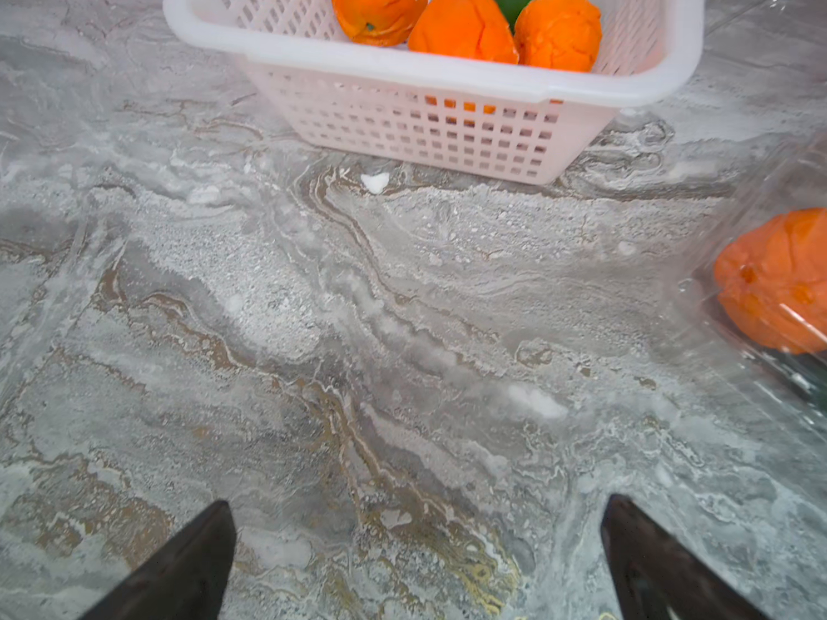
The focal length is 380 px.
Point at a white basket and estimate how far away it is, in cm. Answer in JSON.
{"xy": [493, 119], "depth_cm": 20.0}
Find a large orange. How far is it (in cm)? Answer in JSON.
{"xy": [463, 26], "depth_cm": 22.7}
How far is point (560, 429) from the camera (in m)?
0.21
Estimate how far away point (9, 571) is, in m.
0.20
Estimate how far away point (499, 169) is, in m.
0.25
